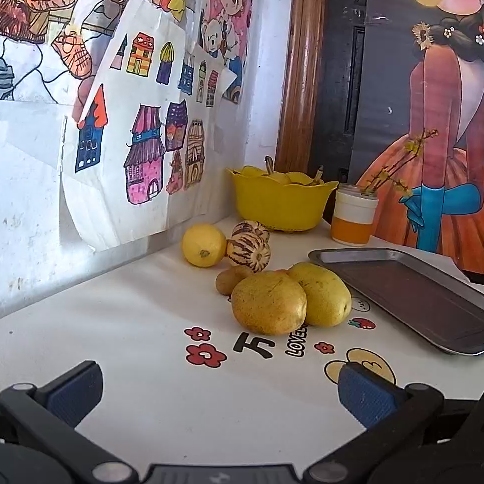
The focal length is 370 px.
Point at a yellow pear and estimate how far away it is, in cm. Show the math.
Position in the image: (329, 302)
Endpoints: (312, 263), (334, 325)
Size in the image = √((334 − 312)² + (325 − 263)²) = 66 px
Real size ≈ 6.2 cm
Distance from the camera = focal length × real size / size in the image = 370 × 6.2 / 66 = 34.8 cm
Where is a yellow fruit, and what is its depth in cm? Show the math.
Position in the image: (205, 241)
Endpoints: (181, 245), (226, 245)
Size in the image = 226 − 181 = 45 px
Real size ≈ 5.3 cm
Distance from the camera = focal length × real size / size in the image = 370 × 5.3 / 45 = 43.6 cm
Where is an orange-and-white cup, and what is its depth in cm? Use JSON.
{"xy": [354, 212], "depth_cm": 63.6}
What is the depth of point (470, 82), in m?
0.76
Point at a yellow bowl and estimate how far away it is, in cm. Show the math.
Position in the image: (282, 207)
Endpoints: (235, 194), (324, 209)
Size in the image = √((324 − 235)² + (209 − 194)²) = 90 px
Real size ≈ 16.5 cm
Distance from the camera = focal length × real size / size in the image = 370 × 16.5 / 90 = 67.8 cm
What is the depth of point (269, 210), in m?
0.64
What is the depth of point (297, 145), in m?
0.76
